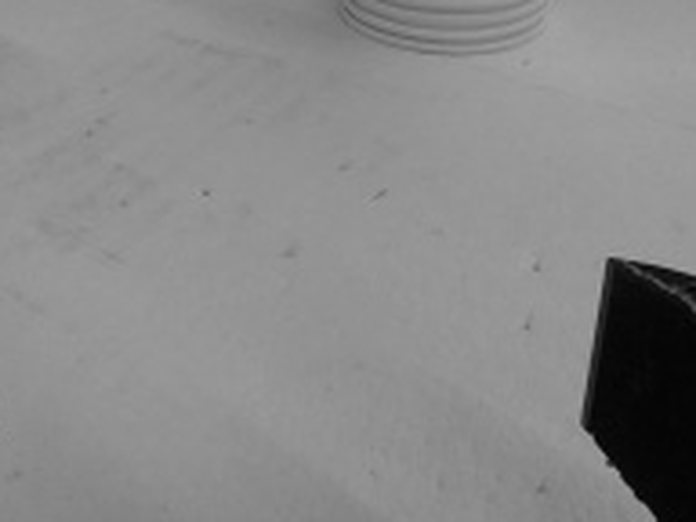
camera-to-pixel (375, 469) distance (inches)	5.6
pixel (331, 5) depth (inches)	11.5
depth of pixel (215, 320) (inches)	6.6
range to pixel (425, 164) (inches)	8.5
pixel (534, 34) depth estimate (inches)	10.9
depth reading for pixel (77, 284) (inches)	6.8
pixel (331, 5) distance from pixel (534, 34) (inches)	2.8
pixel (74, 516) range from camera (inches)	5.1
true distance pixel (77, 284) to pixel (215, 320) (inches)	1.3
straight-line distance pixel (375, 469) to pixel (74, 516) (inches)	2.1
